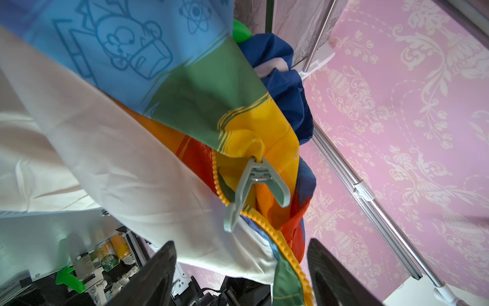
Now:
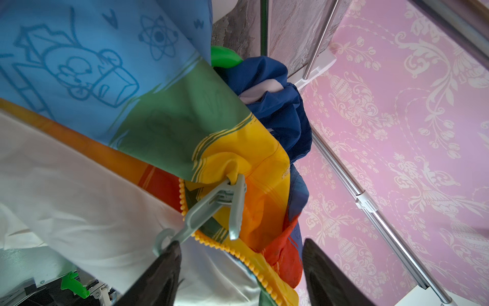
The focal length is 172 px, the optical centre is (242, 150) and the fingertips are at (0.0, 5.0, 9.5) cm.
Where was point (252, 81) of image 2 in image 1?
[262, 58]
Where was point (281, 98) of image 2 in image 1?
[287, 78]
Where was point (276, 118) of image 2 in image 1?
[282, 100]
